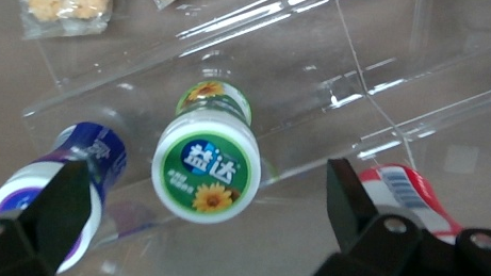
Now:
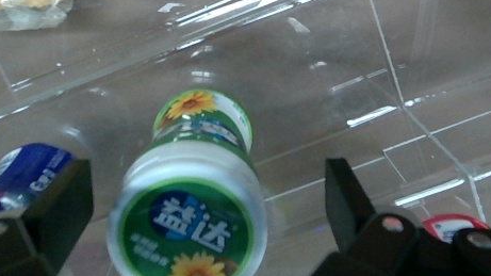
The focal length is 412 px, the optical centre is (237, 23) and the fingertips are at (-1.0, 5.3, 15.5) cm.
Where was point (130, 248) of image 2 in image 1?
[168, 180]
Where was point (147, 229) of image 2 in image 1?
[179, 167]
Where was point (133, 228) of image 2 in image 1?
[170, 166]
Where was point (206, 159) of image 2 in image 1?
[219, 120]
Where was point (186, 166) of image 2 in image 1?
[206, 124]
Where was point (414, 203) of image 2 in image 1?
[369, 156]
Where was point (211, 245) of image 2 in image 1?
[222, 178]
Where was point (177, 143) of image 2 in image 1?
[198, 111]
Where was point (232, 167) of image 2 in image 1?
[237, 126]
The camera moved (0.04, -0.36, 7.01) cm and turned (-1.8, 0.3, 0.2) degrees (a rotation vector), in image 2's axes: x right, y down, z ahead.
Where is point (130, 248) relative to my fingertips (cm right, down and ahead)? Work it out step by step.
Match in image 1: (168, 180)
Lens distortion: small
Without the rotation = (168, 180) rotated by (1.8, -0.3, -0.2) degrees = (167, 166)
Disparity in y = 166 - 248 = -82 px
Pixels from centre = 166 - 23 = 143 px
Depth = (focal length × move down - pixels from centre × move ahead) / disparity = (412 × (-0.36) - 143 × 7.01) / (-82) = (-148.32 - 1002.43) / (-82) = -1150.75 / (-82) = 14.0 cm
Right of the camera ≈ -3.7 cm
Down from the camera ≈ 7.8 cm
Offset = (right, down, depth) - fingertips = (-3.7, 7.8, 14.0) - (-1.0, 5.3, 15.5) = (-2.7, 2.5, -1.5) cm
Would closing now pinch that exact spot? no
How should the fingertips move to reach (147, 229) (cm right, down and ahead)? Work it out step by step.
Match in image 1: (179, 167)
Lens distortion: small
Without the rotation = (179, 167) rotated by (1.8, -0.3, -0.2) degrees = (178, 153)
Disparity in y = 153 - 229 = -76 px
Pixels from centre = 153 - 23 = 130 px
Depth = (focal length × move down - pixels from centre × move ahead) / disparity = (412 × (-0.36) - 130 × 7.01) / (-76) = (-148.32 - 911.3) / (-76) = -1059.62 / (-76) = 13.9 cm
Right of the camera = (x - centre x) × depth / focal length = (147 - 237) × 13.9 / 412 = -3.0 cm
Down from the camera = (y - centre y) × depth / focal length = (229 - 23) × 13.9 / 412 = 7.0 cm
Offset = (right, down, depth) - fingertips = (-3.0, 7.0, 13.9) - (-1.0, 5.3, 15.5) = (-2.0, 1.7, -1.6) cm
Would closing now pinch that exact spot? maybe
